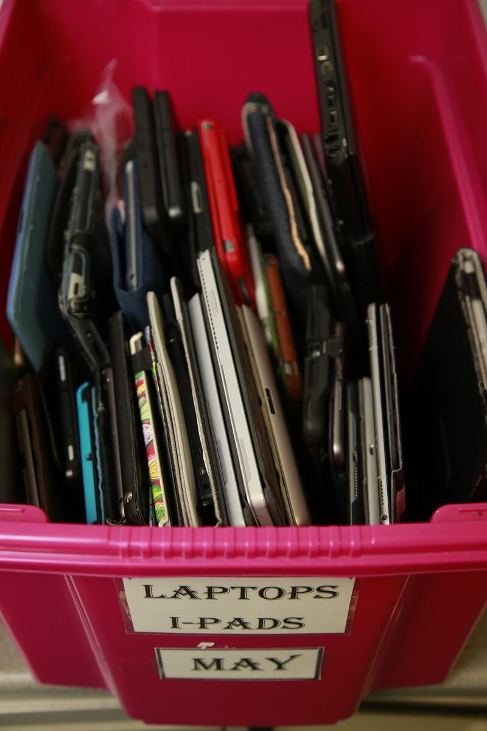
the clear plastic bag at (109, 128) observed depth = 0.948 metres
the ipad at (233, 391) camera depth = 0.690 metres
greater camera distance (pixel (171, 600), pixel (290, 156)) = pixel (290, 156)
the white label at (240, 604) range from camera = 0.637 metres
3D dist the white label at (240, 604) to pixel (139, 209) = 0.357 metres
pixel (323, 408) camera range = 0.734 metres
